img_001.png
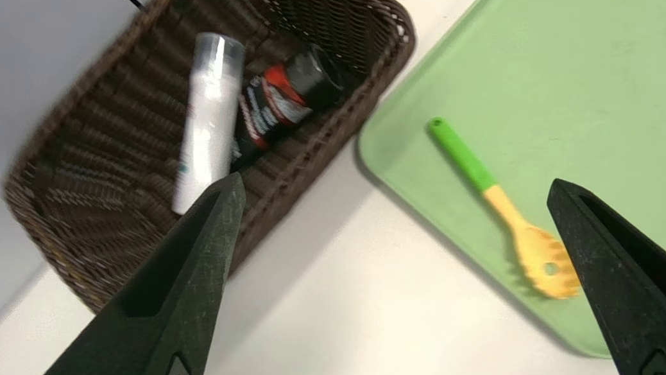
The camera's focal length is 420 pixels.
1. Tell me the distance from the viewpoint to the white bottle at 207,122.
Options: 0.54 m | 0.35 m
0.35 m
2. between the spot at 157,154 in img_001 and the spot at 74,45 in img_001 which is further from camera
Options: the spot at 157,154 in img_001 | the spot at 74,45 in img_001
the spot at 157,154 in img_001
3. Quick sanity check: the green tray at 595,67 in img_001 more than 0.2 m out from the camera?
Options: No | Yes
Yes
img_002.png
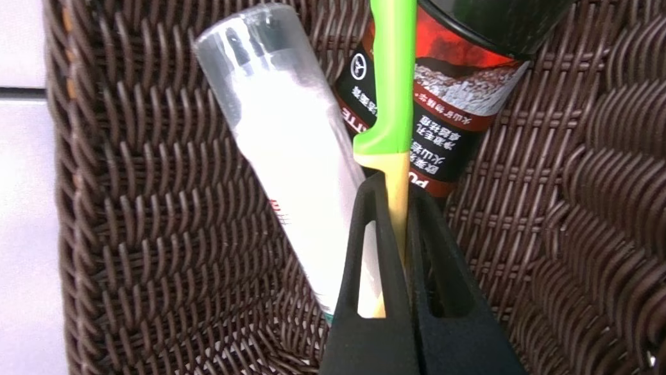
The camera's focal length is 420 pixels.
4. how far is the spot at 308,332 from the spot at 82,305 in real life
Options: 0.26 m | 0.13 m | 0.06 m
0.13 m
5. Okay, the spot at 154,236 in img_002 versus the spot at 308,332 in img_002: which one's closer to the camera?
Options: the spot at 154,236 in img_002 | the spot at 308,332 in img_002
the spot at 154,236 in img_002
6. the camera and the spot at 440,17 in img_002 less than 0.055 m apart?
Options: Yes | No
No
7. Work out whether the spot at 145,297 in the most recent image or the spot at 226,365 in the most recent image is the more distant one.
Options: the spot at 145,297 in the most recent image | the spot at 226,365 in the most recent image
the spot at 226,365 in the most recent image
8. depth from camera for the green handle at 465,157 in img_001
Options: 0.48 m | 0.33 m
0.33 m
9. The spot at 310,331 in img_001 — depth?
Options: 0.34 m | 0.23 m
0.34 m
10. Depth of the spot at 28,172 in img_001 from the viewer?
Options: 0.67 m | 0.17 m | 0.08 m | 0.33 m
0.33 m
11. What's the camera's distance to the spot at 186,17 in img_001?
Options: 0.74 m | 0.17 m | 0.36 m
0.36 m
